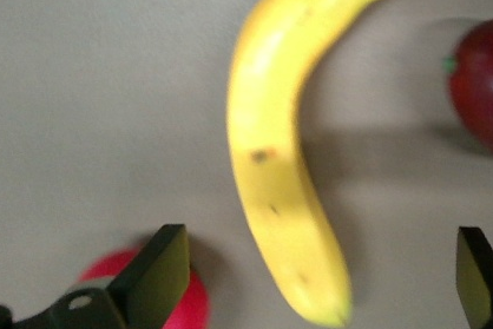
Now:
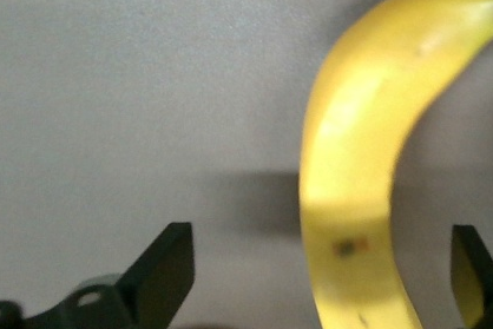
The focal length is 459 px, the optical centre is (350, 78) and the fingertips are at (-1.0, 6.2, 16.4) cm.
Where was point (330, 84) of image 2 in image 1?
[247, 35]
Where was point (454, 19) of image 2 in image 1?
out of view
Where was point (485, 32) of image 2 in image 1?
out of view
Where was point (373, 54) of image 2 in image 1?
[277, 14]
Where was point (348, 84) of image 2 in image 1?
[259, 35]
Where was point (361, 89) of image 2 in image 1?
[269, 39]
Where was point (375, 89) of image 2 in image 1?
[279, 39]
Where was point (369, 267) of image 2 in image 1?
[278, 170]
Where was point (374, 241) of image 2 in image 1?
[281, 150]
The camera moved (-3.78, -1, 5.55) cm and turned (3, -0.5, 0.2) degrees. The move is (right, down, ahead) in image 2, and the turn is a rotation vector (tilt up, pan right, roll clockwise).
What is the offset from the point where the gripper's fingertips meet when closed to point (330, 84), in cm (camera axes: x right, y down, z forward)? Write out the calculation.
Same point in image 1: (247, 35)
Lens distortion: small
With the camera's turn undone = (247, 35) rotated by (-3, 0.5, -0.2) degrees = (251, 60)
Disparity in x = 251 - 330 = -79 px
Pixels from centre = 251 - 350 = -99 px
Depth = (focal length * move right - pixels from centre * move ahead) / disparity = (459 * (-3.78) - (-99) * 5.55) / (-79) = (-1735.02 - (-549.45)) / (-79) = -1185.57 / (-79) = 15.0 cm
Right of the camera = (x - centre x) * depth / focal length = (330 - 350) * 15.0 / 459 = -0.7 cm
Down from the camera = (y - centre y) * depth / focal length = (84 - 78) * 15.0 / 459 = 0.2 cm
From the fingertips = (right, down, depth) - fingertips = (-0.7, 0.2, 15.0) - (-1.0, 6.2, 16.4) = (0.3, -6.0, -1.4) cm
Between the fingers? no
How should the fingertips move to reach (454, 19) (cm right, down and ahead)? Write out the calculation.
Same point in image 1: out of view, so can't triangulate
Depth ≈ 14.7 cm
Right of the camera = (x - centre x) * depth / focal length = (454 - 350) * 14.7 / 459 = 3.3 cm
Down from the camera = (y - centre y) * depth / focal length = (19 - 78) * 14.7 / 459 = -1.9 cm
From the fingertips = (right, down, depth) - fingertips = (3.3, -1.9, 14.7) - (-1.0, 6.2, 16.4) = (4.3, -8.1, -1.7) cm
Between the fingers? no
